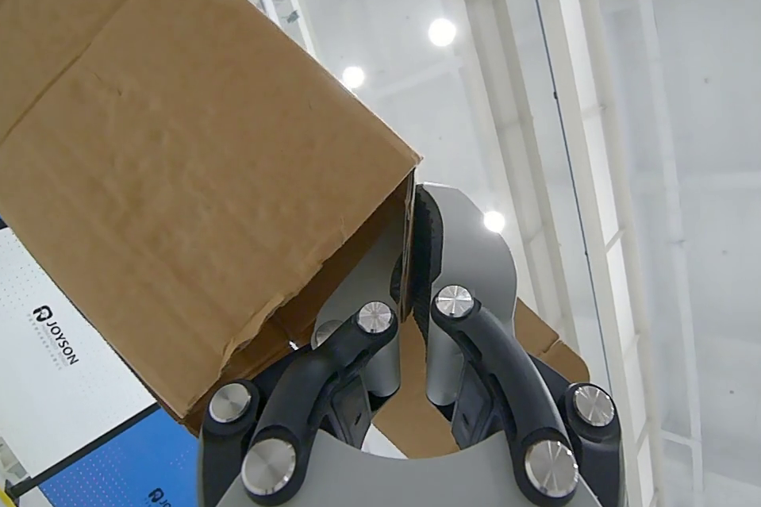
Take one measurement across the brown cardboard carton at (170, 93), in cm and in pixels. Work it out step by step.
Actual size: about 8.1 cm
Edge pixels: (26, 246), (253, 7)
Size in the image = sqrt((253 - 26)^2 + (246 - 7)^2) = 330 px
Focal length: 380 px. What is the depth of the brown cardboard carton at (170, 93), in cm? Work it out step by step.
Distance from the camera = focal length * actual size / size in the image = 380 * 8.1 / 330 = 9.3 cm
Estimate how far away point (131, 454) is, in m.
2.328
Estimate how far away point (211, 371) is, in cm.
8.3
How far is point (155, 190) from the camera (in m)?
0.091
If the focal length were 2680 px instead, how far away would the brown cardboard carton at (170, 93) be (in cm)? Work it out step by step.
Distance from the camera = focal length * actual size / size in the image = 2680 * 8.1 / 330 = 65.8 cm
